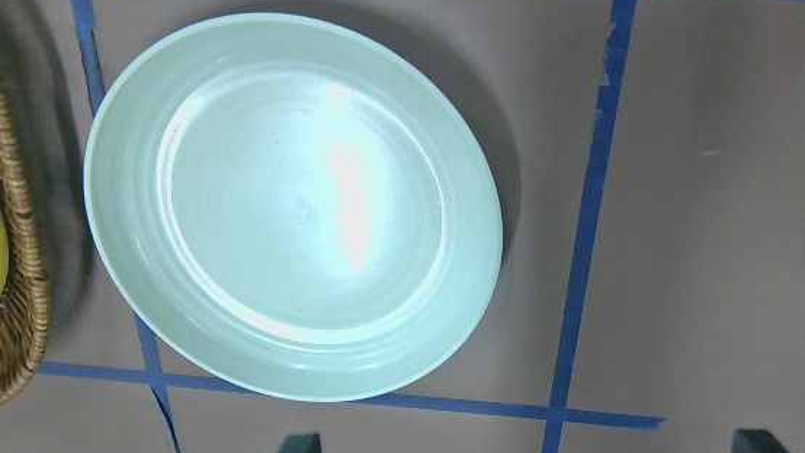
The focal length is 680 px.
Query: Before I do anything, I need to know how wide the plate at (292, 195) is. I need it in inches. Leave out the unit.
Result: 7.6
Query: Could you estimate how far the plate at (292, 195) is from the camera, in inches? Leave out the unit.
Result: 13.0
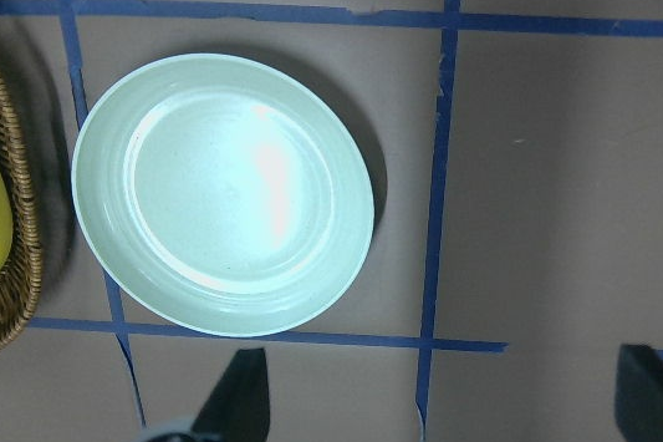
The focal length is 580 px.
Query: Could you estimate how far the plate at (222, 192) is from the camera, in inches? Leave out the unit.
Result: 15.5
